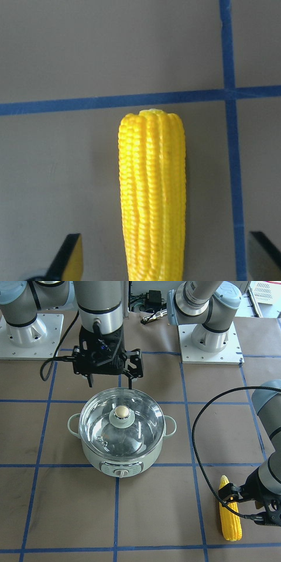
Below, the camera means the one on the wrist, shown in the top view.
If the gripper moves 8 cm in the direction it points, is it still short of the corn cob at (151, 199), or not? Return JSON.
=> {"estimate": false}
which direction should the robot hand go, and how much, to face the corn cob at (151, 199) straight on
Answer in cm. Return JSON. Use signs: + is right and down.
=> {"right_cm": -0.5, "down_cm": -1.2}
